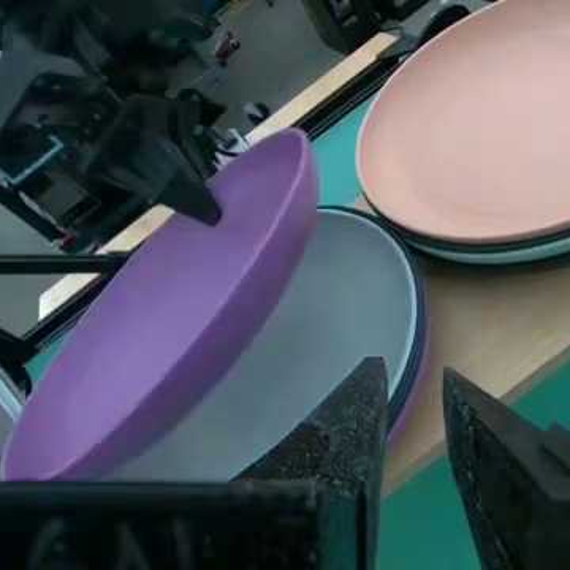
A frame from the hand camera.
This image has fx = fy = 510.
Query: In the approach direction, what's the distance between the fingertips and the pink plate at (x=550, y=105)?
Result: roughly 20.6 cm
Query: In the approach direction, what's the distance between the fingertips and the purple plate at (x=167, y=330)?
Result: roughly 18.8 cm
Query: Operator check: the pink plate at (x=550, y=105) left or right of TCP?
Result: right
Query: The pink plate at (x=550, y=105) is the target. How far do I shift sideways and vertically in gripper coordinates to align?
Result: right by 9.7 cm, up by 5.1 cm
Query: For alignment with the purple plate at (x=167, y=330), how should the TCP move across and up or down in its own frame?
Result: left by 12.7 cm, down by 7.9 cm
